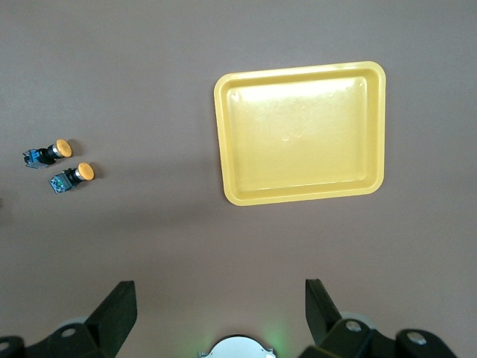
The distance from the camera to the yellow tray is 0.554 m.
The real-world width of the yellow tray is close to 0.336 m.
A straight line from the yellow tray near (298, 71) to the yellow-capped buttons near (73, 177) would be 0.497 m long.
